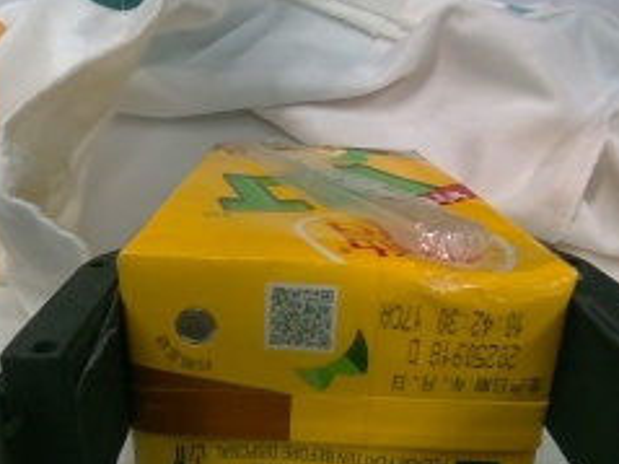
Query: For the log: distance between the carton seen at (x=335, y=335) and pixel (x=382, y=213)? Give it in cm. Reply in plain English.
Result: Best guess: 2.7 centimeters.
Query: From pixel (x=534, y=413), how far is pixel (x=563, y=174)? Give it in cm. Reply in plain English.
Result: Looks like 12.9 centimeters.
Query: In this image, is the carton seen at (x=335, y=335) over 10 centimeters away from the camera? Yes or no?
Result: No.
Query: In the actual world, pixel (x=89, y=460) is how far from pixel (x=221, y=395)? Give it in cm. Reply in plain English.
Result: 1.9 centimeters or so.
Query: Looking at this photo, what's the depth of pixel (x=221, y=395)? Give it in cm. Reply in plain English.
Result: Its depth is about 7.7 centimeters.
Query: Along the viewing direction, how far away is pixel (x=563, y=174)? Give it in cm. Reply in plain English.
Result: Maybe 18.9 centimeters.
Query: How far does pixel (x=573, y=286) sit from pixel (x=226, y=206)? Give it in cm. Reply in plain English.
Result: roughly 5.5 centimeters
Query: Find the depth of pixel (x=573, y=286). Give it in cm. Reply in plain English.
Result: The camera is 7.7 centimeters from pixel (x=573, y=286).
